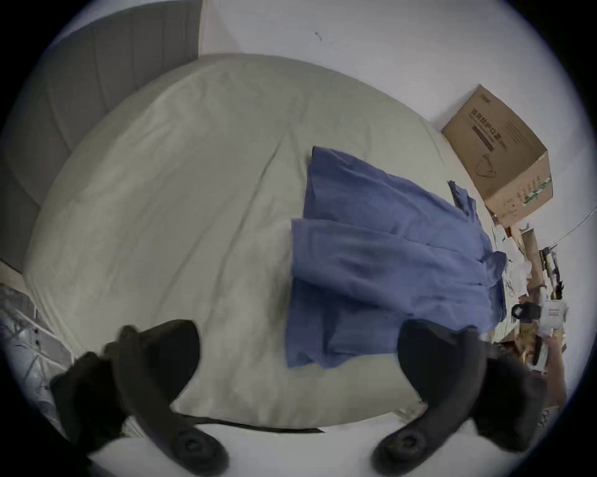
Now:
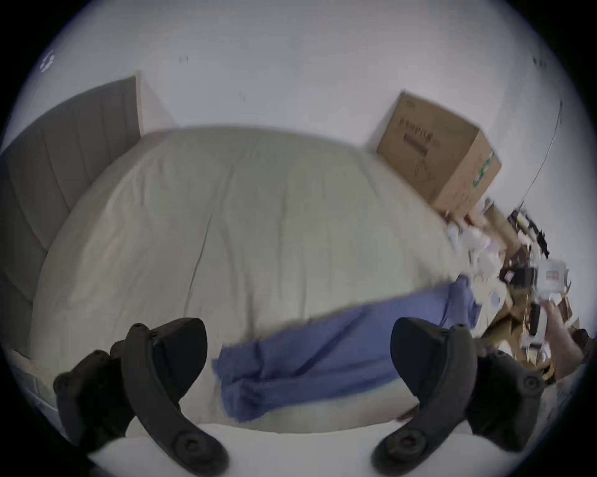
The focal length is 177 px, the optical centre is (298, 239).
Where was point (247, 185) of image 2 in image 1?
[326, 109]
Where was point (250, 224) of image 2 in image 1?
[332, 143]
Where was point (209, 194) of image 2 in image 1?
[285, 105]
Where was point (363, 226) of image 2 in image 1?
[434, 189]
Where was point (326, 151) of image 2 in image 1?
[399, 111]
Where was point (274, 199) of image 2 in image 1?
[356, 130]
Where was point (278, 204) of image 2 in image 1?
[360, 136]
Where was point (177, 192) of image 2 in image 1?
[247, 96]
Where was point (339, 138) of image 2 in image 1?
[408, 105]
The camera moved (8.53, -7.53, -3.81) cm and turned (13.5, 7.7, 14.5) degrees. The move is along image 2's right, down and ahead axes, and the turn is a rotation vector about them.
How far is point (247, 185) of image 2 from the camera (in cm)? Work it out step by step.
Same point in image 1: (326, 109)
Lens distortion: too large to triangulate
Estimated depth: about 44.3 cm
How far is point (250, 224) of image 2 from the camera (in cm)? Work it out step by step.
Same point in image 1: (332, 143)
Lens distortion: too large to triangulate
Estimated depth: about 35.7 cm
